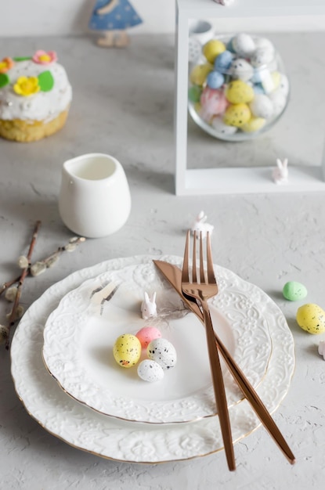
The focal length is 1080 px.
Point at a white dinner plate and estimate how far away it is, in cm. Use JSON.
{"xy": [128, 432], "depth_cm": 92.6}
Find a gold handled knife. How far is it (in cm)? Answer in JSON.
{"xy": [232, 365], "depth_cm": 95.4}
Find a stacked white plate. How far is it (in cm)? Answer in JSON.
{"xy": [124, 399], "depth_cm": 94.3}
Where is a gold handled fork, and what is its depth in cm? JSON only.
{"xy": [214, 362], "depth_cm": 94.7}
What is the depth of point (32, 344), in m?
1.00
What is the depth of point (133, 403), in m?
0.94
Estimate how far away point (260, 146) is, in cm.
134.5
